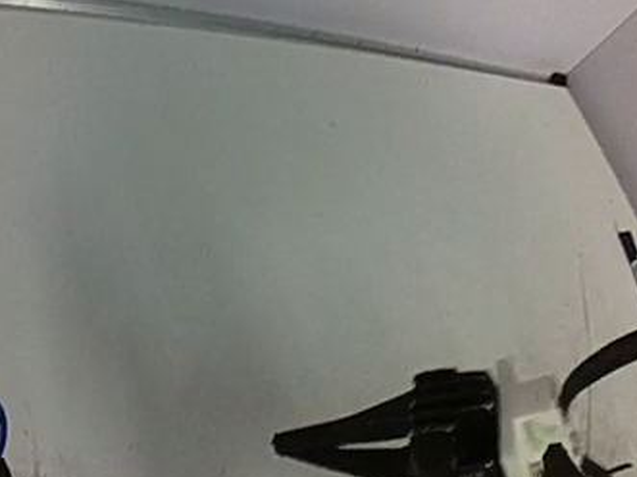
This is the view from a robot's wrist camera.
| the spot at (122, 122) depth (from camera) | 0.468 metres |
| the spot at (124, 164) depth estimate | 0.451 metres |
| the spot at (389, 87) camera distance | 0.662 metres |
